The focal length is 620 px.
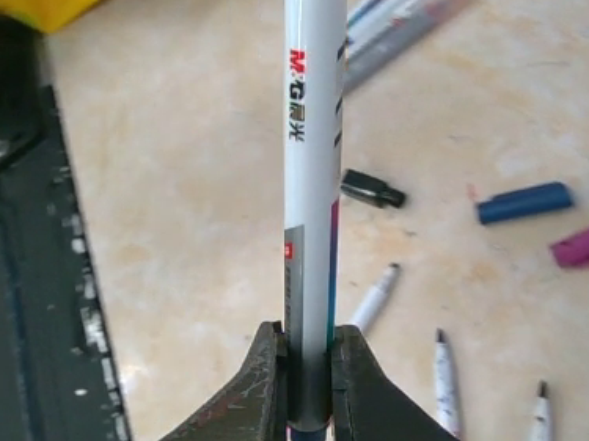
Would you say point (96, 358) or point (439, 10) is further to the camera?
point (96, 358)

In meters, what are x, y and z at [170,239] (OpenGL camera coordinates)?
(-0.073, -0.012, -0.373)

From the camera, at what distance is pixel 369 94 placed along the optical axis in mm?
340

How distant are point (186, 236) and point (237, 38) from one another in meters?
0.133

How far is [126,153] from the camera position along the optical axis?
1.365 ft

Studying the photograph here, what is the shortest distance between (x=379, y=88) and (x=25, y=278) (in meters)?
0.261

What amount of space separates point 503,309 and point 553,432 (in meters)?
0.055

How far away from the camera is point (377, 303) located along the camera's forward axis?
29.0cm

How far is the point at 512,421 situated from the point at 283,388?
186mm

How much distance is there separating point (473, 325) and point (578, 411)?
5.6 centimetres

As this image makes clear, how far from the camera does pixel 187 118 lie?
0.400 meters

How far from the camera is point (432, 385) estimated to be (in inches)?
10.65

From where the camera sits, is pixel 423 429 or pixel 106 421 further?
pixel 106 421

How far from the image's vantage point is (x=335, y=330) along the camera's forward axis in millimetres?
135

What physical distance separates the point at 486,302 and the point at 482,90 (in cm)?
10.9

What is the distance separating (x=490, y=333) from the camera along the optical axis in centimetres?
26.6

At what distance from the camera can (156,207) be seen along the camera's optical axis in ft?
1.269

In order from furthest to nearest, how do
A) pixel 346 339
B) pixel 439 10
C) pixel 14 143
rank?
pixel 14 143
pixel 439 10
pixel 346 339

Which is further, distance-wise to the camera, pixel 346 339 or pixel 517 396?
pixel 517 396

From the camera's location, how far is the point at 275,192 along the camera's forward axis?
0.348 m

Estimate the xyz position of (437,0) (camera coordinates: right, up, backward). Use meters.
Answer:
(0.076, 0.117, -0.328)

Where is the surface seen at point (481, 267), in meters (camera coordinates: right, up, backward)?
(0.086, -0.022, -0.278)

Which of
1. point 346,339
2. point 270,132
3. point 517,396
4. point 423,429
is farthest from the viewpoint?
point 270,132
